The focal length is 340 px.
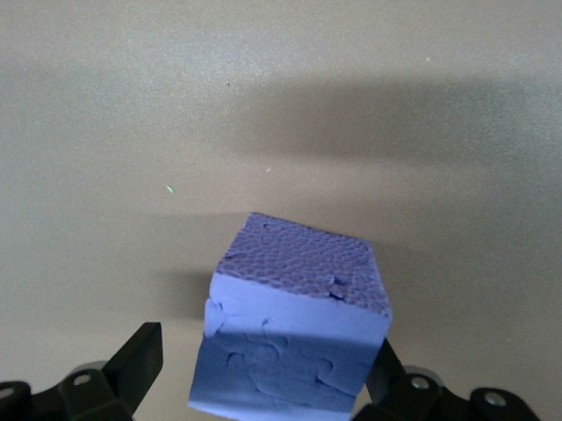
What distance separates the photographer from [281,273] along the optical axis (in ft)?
0.385

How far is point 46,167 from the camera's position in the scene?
16.8cm

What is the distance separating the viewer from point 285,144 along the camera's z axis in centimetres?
15.3

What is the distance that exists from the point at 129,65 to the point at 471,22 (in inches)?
5.62

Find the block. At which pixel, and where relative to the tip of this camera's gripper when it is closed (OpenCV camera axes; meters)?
[299,333], offset (0.015, -0.022, -0.051)

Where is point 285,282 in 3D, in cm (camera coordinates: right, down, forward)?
(0.1, 2.3, 11.2)

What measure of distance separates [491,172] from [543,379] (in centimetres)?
11.7

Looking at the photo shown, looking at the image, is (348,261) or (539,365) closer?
(348,261)

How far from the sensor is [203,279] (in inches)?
7.03

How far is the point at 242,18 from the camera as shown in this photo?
13.9cm

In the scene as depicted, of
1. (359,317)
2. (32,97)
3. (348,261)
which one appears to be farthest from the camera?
(32,97)

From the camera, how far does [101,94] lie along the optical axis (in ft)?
0.506

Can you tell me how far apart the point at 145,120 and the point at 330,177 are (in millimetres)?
89

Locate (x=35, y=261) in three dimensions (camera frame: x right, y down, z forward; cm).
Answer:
(-13.7, 2.6, 18.6)

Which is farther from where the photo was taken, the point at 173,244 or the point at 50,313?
the point at 50,313

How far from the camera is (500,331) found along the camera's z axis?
0.170 m

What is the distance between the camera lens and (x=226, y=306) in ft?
0.370

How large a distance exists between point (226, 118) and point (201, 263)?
0.243ft
